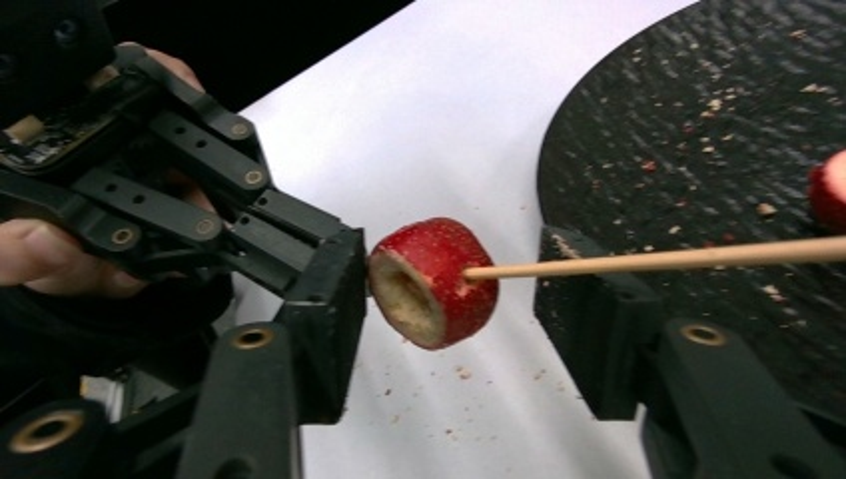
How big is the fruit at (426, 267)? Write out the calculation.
Physical span ≈ 2.6 cm
Edge pixels: (406, 226), (462, 338)
Apparent span = sqrt((462 - 406)^2 + (338 - 226)^2) = 125 px
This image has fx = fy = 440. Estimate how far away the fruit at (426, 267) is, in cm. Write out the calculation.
Distance from the camera = focal length * physical span / apparent span = 440 * 2.6 / 125 = 9.2 cm
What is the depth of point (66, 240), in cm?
14.2
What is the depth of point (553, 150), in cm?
18.7
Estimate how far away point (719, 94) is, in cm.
18.1
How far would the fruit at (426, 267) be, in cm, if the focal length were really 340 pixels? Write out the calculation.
Distance from the camera = focal length * physical span / apparent span = 340 * 2.6 / 125 = 7.1 cm
